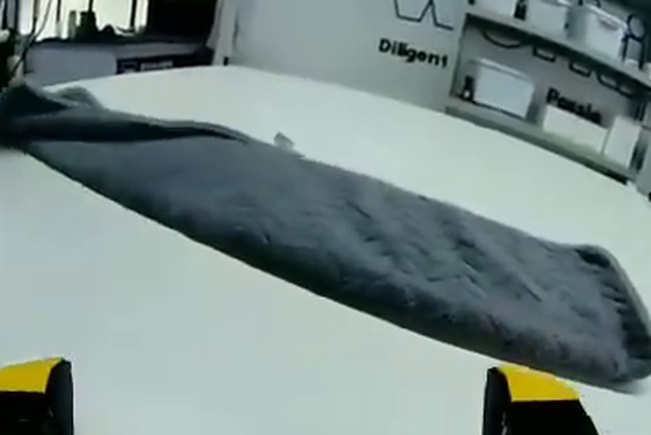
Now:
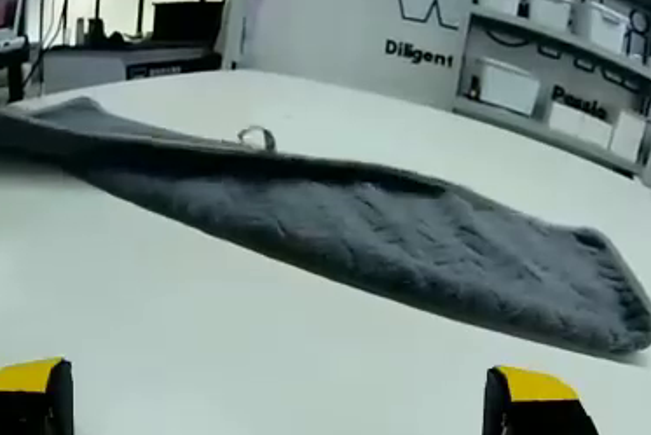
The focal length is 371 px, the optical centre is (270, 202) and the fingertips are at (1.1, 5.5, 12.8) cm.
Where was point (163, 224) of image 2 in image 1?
[151, 226]
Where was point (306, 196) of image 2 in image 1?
[293, 201]
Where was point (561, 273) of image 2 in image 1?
[561, 293]
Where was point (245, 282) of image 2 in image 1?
[236, 289]
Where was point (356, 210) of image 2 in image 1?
[347, 219]
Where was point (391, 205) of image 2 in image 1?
[386, 214]
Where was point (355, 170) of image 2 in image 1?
[343, 176]
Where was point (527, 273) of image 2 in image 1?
[526, 292]
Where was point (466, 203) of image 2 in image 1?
[465, 215]
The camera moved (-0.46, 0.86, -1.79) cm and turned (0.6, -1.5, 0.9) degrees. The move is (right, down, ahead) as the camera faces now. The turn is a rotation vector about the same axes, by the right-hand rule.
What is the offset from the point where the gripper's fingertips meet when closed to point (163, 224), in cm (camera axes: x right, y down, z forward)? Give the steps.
Match in image 1: (151, 226)
Lens distortion: small
Corrected for the turn = (151, 226) rotated by (-0.6, 1.5, -0.9) degrees = (162, 231)
Shift in y = 231 - 224 = 7 px, too small to triangulate
Depth ≈ 26.0 cm
Right of the camera ≈ -7.8 cm
Down from the camera ≈ 1.6 cm
Offset = (right, down, depth) - fingertips = (-7.8, 1.6, 26.0) - (1.1, 5.5, 12.8) = (-8.9, -3.9, 13.2) cm
Would closing now pinch that exact spot? no
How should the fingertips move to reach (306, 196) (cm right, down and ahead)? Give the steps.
Match in image 1: (293, 201)
Lens distortion: small
Corrected for the turn = (293, 201) rotated by (-0.6, 1.5, -0.9) degrees = (303, 204)
Shift in y = 204 - 196 = 8 px, too small to triangulate
Depth ≈ 29.7 cm
Right of the camera = (x - centre x) · depth / focal length = (306 - 270) · 29.7 / 371 = 2.9 cm
Down from the camera = (y - centre y) · depth / focal length = (196 - 202) · 29.7 / 371 = -0.5 cm
Offset = (right, down, depth) - fingertips = (2.9, -0.5, 29.7) - (1.1, 5.5, 12.8) = (1.8, -6.0, 16.9) cm
Would closing now pinch that exact spot? no
